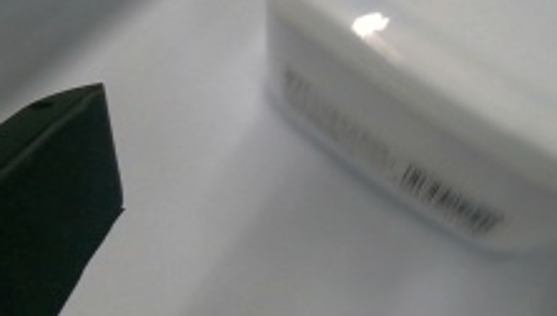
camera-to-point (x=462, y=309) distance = 15.1 centimetres.
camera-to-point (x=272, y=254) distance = 15.6 centimetres.
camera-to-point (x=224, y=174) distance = 16.6 centimetres.
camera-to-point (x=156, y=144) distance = 17.0 centimetres.
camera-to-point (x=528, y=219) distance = 14.9 centimetres.
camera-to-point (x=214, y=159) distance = 16.9 centimetres.
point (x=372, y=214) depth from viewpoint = 16.3 centimetres.
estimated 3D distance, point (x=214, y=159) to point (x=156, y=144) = 1.8 centimetres.
